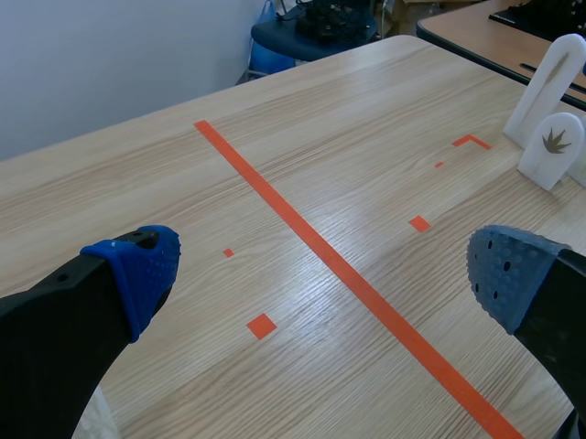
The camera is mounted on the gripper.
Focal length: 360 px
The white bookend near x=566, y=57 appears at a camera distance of 0.439 meters.
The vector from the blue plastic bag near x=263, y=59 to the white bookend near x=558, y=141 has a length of 1.577 meters.
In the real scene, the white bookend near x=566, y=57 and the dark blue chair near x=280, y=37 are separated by 1.274 meters, point to point.
